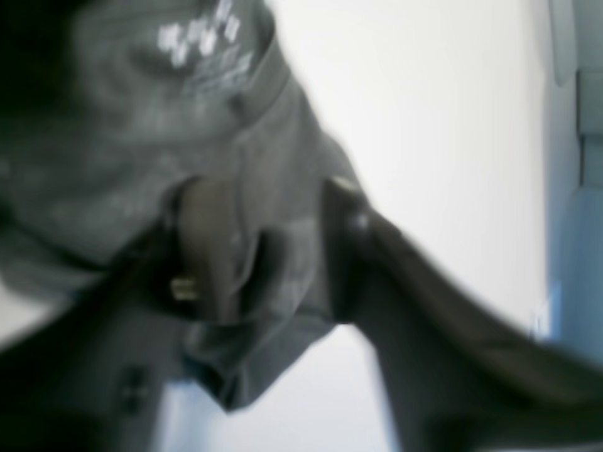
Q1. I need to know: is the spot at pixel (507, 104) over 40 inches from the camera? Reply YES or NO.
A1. NO.

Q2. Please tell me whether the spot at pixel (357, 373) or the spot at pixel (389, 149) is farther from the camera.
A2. The spot at pixel (357, 373).

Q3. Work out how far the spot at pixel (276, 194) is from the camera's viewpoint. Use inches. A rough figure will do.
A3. ~6 inches.

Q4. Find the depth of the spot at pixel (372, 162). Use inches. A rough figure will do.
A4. ~11 inches.

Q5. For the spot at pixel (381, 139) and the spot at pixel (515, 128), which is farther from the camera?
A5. The spot at pixel (515, 128).

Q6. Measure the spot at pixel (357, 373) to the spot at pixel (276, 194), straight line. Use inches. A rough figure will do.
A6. ~11 inches.

